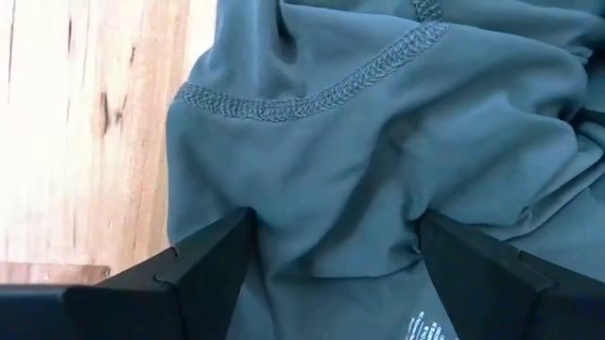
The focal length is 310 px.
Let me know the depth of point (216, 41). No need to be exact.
93 millimetres

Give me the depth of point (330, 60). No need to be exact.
94 millimetres

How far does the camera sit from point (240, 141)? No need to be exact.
94 millimetres

